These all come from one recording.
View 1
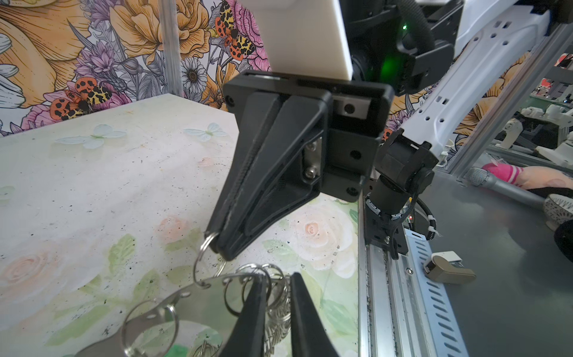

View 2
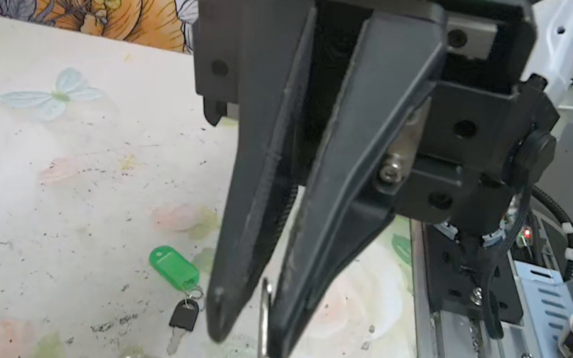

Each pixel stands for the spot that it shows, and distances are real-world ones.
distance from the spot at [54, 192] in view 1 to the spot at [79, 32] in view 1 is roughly 0.428 m
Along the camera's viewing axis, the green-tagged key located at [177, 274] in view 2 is 0.390 m out.
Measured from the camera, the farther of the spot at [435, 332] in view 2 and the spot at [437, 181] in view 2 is the spot at [435, 332] in view 2.
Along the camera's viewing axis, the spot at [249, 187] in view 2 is 0.106 m out.
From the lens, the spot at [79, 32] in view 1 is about 0.503 m away.
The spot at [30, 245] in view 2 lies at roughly 0.394 m from the camera.
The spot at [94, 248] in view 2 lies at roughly 0.400 m from the camera.
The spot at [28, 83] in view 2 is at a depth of 0.579 m.
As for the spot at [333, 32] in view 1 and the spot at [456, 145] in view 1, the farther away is the spot at [456, 145] in view 1.
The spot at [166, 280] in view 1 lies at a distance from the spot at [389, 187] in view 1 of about 0.372 m.
